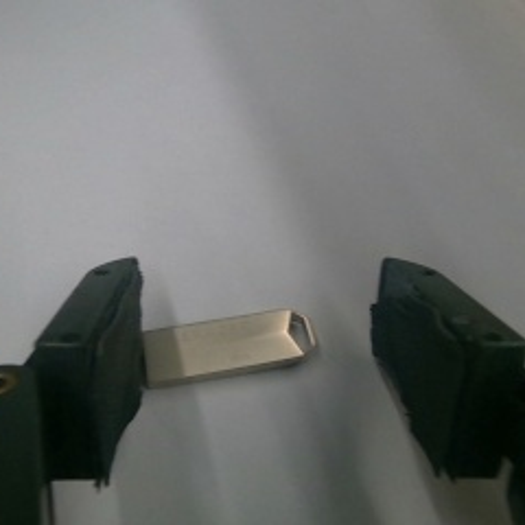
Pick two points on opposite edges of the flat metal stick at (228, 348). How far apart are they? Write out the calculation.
Physical size ≈ 1.4 cm
Edge pixels: (224, 317), (233, 376)
Apparent size = √((233 − 224)² + (376 − 317)²) = 60 px
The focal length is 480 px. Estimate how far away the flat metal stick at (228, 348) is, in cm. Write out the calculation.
Distance = focal length × physical size / apparent size = 480 × 1.4 / 60 = 11.2 cm
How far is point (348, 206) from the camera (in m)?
0.131
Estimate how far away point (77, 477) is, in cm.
6.7
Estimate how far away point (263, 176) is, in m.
0.136
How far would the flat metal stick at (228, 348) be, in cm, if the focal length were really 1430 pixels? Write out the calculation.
Distance = focal length × physical size / apparent size = 1430 × 1.4 / 60 = 33.4 cm
